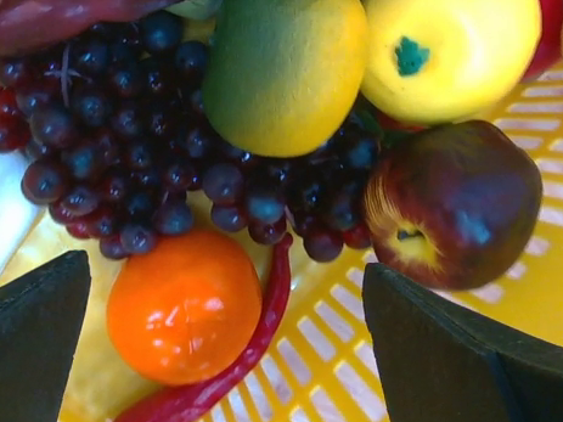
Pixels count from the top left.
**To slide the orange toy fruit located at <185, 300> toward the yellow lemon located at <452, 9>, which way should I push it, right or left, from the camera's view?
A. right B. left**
A

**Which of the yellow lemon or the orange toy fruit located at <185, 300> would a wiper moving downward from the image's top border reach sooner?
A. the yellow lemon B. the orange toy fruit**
A

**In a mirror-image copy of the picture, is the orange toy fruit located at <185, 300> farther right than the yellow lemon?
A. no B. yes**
B

